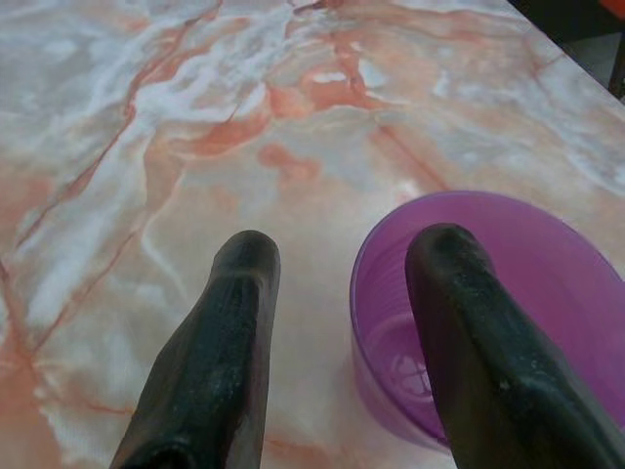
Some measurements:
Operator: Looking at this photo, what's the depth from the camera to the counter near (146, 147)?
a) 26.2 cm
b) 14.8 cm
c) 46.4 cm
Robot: a
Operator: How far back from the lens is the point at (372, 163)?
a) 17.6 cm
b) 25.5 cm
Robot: b
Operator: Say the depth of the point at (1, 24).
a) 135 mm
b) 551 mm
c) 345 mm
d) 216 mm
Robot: c
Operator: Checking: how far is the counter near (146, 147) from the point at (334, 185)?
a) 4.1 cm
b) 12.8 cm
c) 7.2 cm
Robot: b
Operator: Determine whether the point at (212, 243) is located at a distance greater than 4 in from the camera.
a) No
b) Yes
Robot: b
